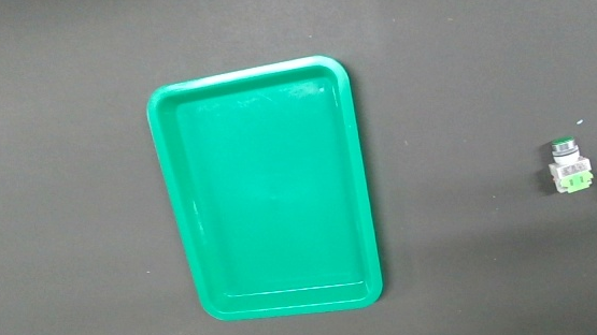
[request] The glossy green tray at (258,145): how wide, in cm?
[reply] 25.8cm.
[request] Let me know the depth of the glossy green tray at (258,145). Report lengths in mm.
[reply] 551mm.
